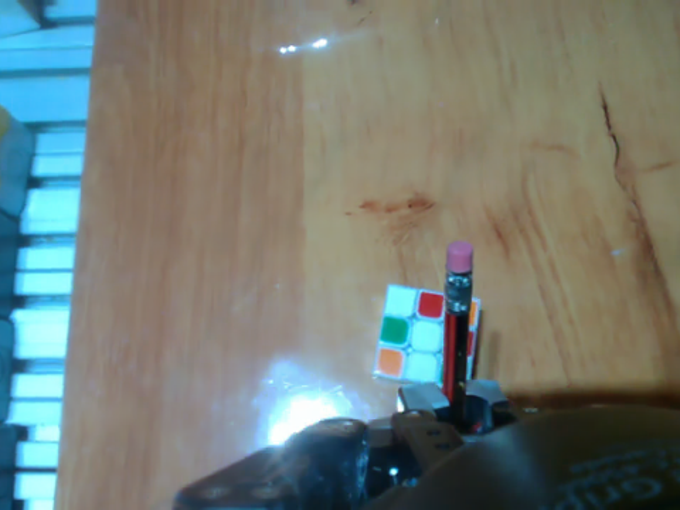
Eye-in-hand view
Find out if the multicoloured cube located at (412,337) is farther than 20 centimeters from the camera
Yes.

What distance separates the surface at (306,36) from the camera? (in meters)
Maybe 0.49 meters.

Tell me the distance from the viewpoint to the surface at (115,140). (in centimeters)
It's about 48 centimeters away.

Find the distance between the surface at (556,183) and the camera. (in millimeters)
Roughly 447 millimeters.

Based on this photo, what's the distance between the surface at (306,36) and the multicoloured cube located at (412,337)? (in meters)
About 0.26 meters.

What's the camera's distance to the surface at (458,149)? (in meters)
It's 0.46 meters away.

